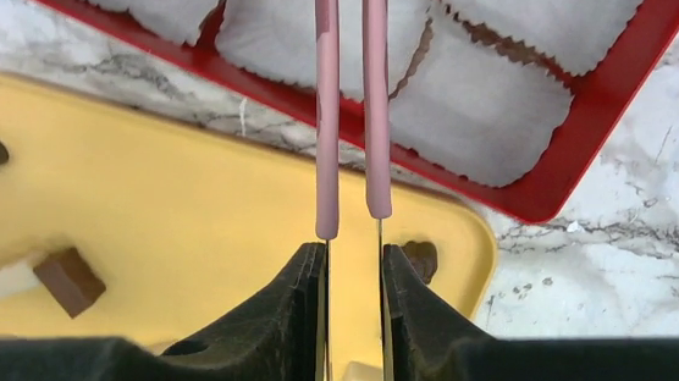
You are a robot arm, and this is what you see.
[request] If this image were displayed normally, would the block @ (66, 274) show up on the left or right half? Answer in JSON.
[reply] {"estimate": "left"}
[request] If the yellow tray @ (186, 216) gets towed away from the middle of the image, which side goes first, left or right? Answer in JSON.
[reply] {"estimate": "left"}
